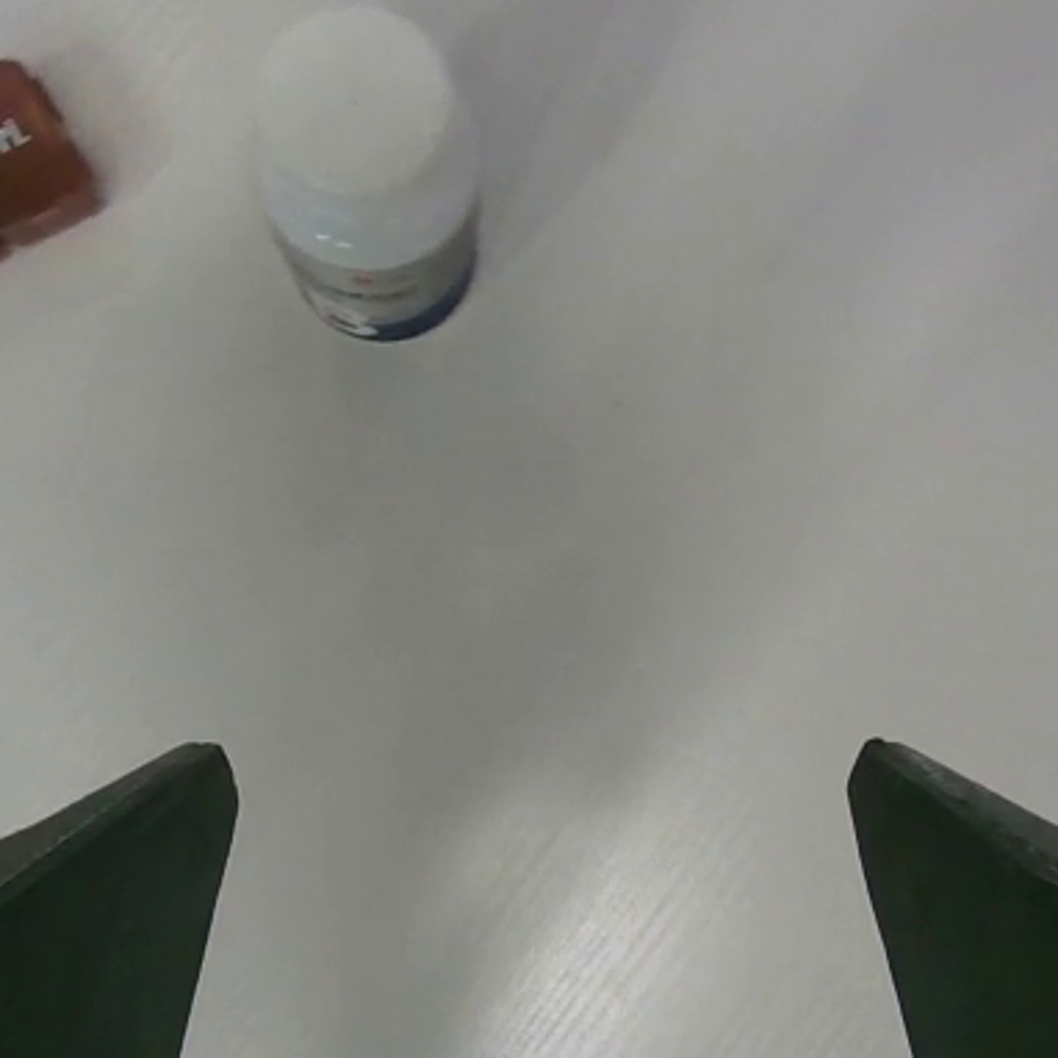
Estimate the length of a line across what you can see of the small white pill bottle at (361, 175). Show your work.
True span ≈ 4.6 cm
Edge pixels: (261, 175), (477, 175)
Span in the image = 477 − 261 = 216 px
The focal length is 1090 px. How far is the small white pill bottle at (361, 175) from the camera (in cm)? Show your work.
Depth = focal length × true span / span in the image = 1090 × 4.6 / 216 = 23.2 cm
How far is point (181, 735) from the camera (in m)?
0.291
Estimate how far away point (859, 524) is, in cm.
30.4
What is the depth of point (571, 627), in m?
0.298
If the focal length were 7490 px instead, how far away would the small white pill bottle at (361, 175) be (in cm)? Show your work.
Depth = focal length × true span / span in the image = 7490 × 4.6 / 216 = 159.5 cm
